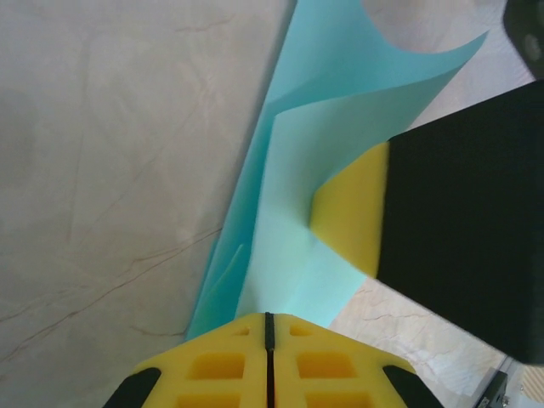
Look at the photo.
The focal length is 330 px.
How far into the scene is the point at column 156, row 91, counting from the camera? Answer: 7.8 cm.
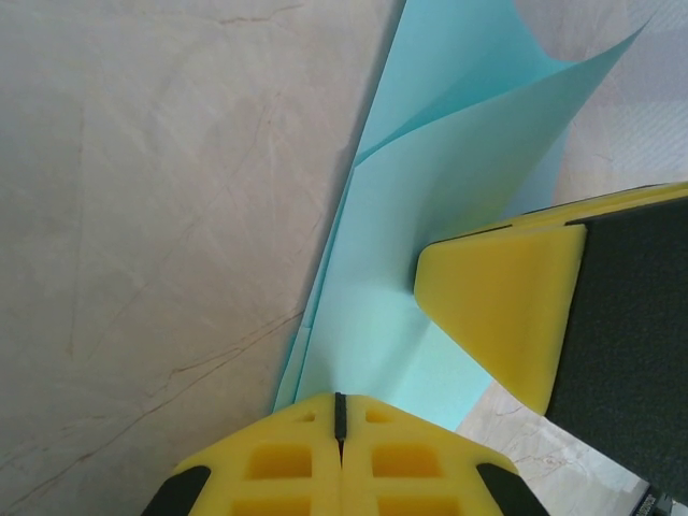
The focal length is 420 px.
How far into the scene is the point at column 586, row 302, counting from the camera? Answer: 6.6 cm.
